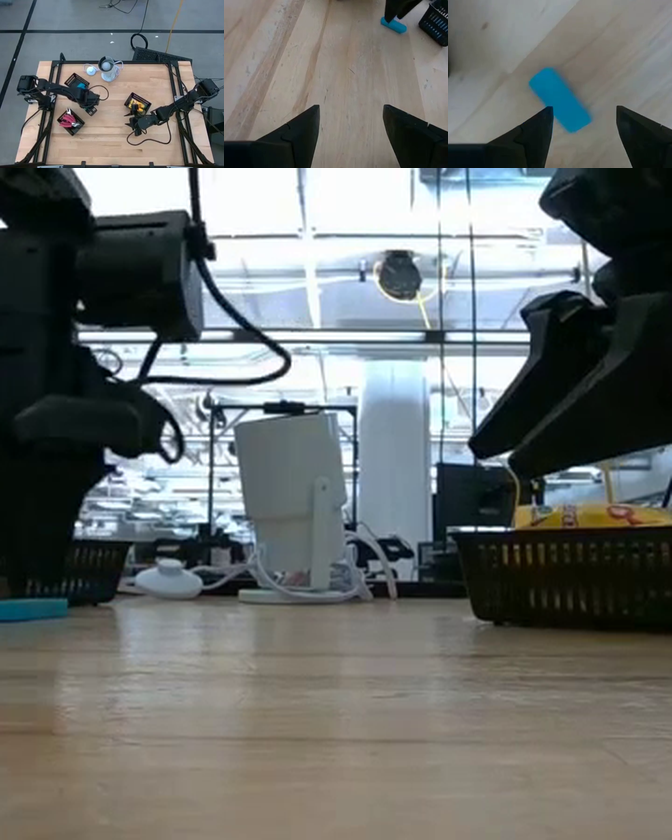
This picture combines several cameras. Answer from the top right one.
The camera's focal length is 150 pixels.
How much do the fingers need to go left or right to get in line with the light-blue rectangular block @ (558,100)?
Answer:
Left by 0.018 m
